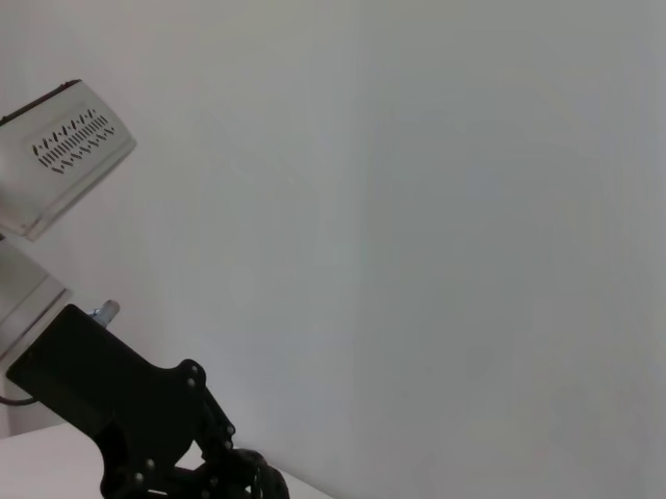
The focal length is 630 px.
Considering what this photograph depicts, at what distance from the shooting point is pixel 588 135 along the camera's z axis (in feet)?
1.273

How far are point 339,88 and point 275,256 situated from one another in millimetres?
187

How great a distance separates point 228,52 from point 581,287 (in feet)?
1.391

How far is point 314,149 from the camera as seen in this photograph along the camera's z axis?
1.877ft

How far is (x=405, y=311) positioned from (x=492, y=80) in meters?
0.193

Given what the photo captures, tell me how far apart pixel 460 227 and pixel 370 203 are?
9.3 cm

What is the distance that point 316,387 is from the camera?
0.617m

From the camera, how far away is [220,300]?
727mm

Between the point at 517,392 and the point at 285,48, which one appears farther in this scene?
the point at 285,48

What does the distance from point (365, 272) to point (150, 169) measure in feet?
1.279

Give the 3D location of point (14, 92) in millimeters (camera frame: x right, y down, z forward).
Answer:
(-574, -281, 1121)

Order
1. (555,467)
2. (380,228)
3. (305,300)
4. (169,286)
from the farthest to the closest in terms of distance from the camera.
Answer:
1. (169,286)
2. (305,300)
3. (380,228)
4. (555,467)

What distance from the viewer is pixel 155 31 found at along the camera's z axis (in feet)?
2.421

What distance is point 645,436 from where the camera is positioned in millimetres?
385

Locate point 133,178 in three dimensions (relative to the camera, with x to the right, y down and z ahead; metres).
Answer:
(-0.274, -0.097, 0.841)

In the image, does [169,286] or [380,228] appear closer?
[380,228]

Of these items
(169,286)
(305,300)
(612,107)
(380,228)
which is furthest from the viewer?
(169,286)

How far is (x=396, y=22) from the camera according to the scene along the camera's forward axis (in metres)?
0.484

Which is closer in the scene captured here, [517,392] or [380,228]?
[517,392]

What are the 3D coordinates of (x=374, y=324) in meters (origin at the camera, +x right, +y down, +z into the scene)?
(0.030, 0.064, 0.546)

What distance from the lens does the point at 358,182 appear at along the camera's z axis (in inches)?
21.13

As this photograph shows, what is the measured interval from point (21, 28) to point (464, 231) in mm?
929

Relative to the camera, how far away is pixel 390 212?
51.4 centimetres
